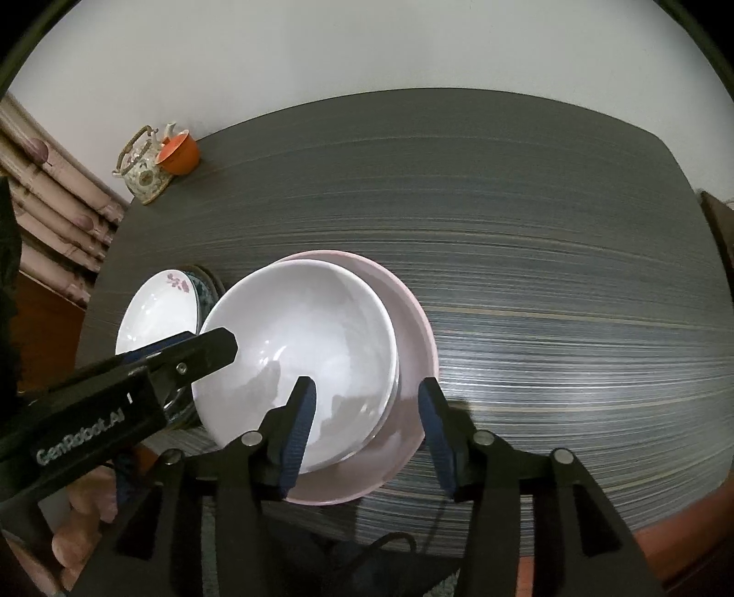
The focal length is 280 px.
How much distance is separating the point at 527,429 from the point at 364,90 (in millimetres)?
514

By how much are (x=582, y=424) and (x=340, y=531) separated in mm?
236

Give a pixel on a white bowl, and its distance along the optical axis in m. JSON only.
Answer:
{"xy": [302, 340], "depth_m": 0.196}

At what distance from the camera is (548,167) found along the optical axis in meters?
0.25

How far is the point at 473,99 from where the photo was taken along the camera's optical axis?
0.30 meters

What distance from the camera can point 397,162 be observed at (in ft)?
0.96

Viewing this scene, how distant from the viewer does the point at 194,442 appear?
25.4cm

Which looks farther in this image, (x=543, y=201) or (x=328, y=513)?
(x=543, y=201)

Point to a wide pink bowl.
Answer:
(413,331)

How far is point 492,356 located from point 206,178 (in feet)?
1.63

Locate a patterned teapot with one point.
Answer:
[141, 169]

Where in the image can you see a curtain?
(60,206)

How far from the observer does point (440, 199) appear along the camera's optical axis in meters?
0.27

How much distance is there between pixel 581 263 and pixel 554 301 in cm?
5.6

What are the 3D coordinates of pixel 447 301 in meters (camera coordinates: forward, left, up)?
(0.236, -0.067, 0.010)

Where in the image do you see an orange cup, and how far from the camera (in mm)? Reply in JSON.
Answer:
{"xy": [181, 152], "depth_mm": 356}

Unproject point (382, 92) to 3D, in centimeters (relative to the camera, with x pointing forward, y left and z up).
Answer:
(34.7, -2.0, 35.2)

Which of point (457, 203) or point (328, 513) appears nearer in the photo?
point (328, 513)

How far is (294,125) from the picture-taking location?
365 millimetres

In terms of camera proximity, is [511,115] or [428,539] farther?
[511,115]

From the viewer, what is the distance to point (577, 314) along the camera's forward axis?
0.20 metres

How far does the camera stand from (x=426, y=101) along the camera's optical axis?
1.050 feet
